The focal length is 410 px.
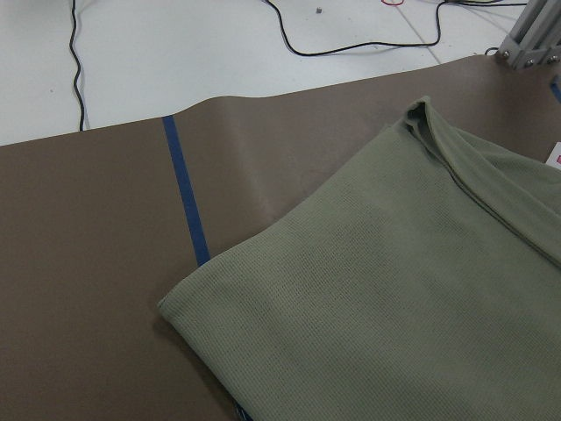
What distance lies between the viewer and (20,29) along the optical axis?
1.925 ft

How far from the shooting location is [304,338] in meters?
0.283

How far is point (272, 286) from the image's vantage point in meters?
0.300

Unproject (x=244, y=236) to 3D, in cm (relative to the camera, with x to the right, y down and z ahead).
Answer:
(-2.8, 1.9, 32.2)

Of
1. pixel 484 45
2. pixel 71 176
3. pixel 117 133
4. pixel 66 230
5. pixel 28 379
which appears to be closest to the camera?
pixel 28 379

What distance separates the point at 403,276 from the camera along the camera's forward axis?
1.021ft

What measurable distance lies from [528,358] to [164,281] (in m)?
0.264

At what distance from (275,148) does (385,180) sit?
101 mm

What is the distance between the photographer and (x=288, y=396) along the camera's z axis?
0.864 feet

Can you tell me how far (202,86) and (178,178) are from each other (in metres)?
0.253

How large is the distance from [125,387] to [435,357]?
20.7 centimetres

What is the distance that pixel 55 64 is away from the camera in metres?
0.556

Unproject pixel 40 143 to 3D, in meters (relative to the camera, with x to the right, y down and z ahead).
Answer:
(-0.209, -0.061, 0.354)

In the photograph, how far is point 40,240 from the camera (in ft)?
1.012

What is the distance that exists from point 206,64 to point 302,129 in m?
0.265

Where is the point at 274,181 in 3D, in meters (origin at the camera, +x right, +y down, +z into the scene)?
(-0.005, -0.027, 0.350)

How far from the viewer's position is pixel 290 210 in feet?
1.105

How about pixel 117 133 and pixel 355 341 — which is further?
pixel 117 133

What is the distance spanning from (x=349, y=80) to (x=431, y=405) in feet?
1.460

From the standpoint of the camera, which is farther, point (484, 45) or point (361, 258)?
point (484, 45)

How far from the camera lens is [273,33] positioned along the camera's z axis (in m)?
0.622

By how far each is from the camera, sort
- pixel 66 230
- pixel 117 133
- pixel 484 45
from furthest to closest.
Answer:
pixel 484 45
pixel 117 133
pixel 66 230

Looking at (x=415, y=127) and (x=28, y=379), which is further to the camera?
(x=415, y=127)
